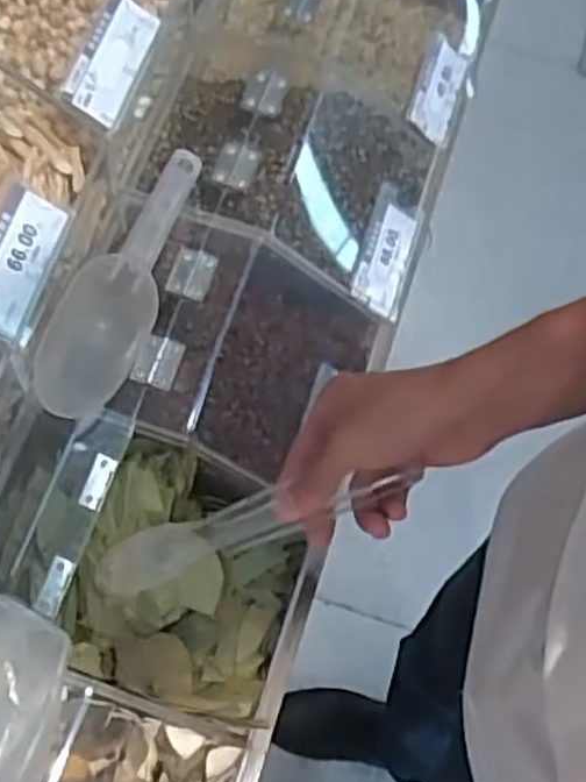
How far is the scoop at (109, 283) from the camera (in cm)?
58.7
